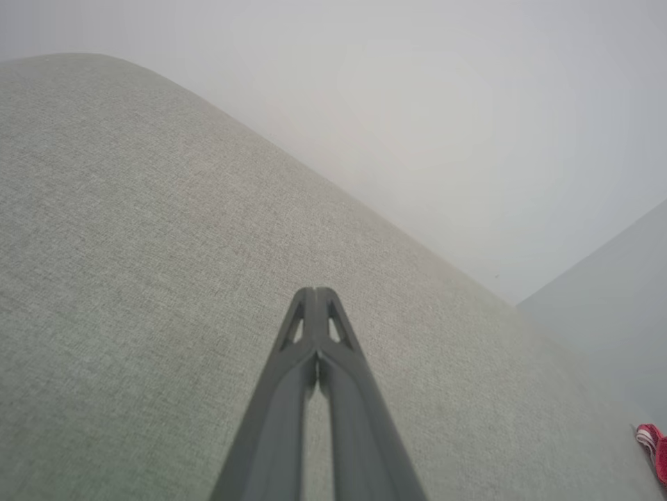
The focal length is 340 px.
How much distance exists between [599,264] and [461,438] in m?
0.795

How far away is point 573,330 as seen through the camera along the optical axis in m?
0.935

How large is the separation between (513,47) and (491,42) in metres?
0.036

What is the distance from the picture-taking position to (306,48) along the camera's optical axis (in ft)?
1.912

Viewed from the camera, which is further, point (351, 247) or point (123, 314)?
point (351, 247)

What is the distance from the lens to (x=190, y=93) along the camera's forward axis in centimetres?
43.6

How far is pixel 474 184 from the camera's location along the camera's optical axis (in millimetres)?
679

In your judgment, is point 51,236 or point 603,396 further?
point 603,396

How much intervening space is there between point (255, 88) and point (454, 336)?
0.558 meters

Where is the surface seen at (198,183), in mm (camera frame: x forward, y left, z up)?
(285, 115, 58)

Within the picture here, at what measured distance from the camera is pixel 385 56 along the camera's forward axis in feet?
1.881

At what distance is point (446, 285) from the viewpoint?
1.348 ft

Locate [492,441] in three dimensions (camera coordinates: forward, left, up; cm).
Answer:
(27.0, -12.5, -14.9)

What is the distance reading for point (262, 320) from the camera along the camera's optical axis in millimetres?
223

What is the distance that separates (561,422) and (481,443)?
15.2 centimetres

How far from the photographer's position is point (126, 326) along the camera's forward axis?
175 mm

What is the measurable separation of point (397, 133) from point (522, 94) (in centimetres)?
22.0

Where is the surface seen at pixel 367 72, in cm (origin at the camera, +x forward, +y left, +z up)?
(59.2, -6.2, 31.6)

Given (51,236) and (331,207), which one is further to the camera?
(331,207)

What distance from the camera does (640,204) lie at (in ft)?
2.160

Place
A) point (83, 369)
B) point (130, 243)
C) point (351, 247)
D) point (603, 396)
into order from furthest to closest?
point (603, 396)
point (351, 247)
point (130, 243)
point (83, 369)

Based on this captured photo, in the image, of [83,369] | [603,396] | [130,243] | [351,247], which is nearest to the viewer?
[83,369]

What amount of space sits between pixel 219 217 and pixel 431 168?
51.2 cm
